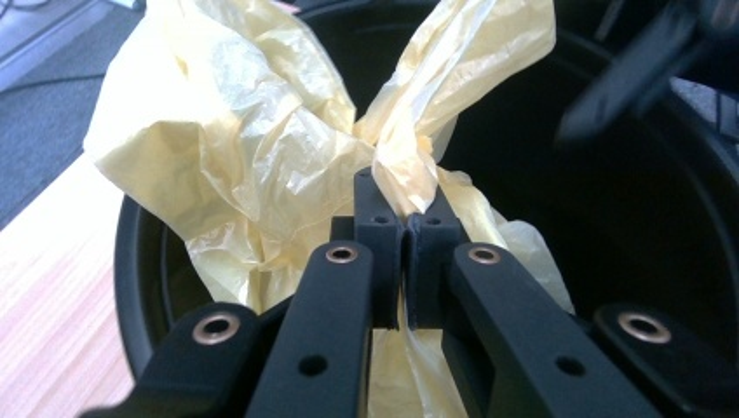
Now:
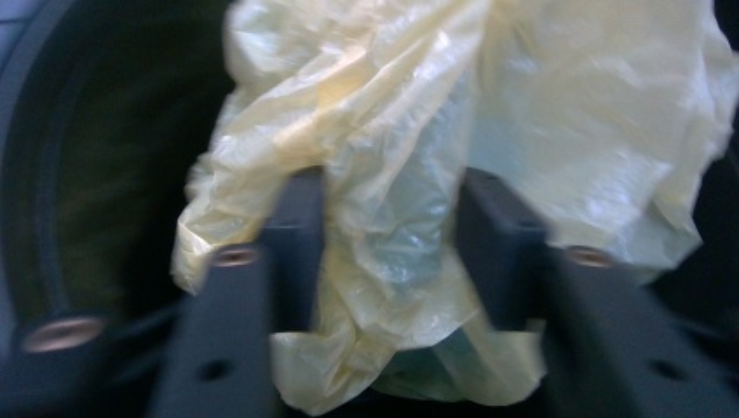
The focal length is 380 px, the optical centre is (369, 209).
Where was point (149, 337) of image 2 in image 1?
on the gripper
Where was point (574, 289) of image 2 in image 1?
on the gripper
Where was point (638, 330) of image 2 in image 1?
on the gripper
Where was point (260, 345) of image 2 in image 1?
on the gripper
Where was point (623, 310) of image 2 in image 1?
on the gripper
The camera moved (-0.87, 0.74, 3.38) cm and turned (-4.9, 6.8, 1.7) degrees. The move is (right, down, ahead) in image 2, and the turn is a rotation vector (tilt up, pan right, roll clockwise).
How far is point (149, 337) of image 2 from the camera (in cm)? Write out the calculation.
In image 1: it moves with the camera, so can't triangulate
Estimated depth: about 6.7 cm
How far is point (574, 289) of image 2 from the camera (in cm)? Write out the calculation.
In image 1: it moves with the camera, so can't triangulate
Estimated depth: about 6.5 cm
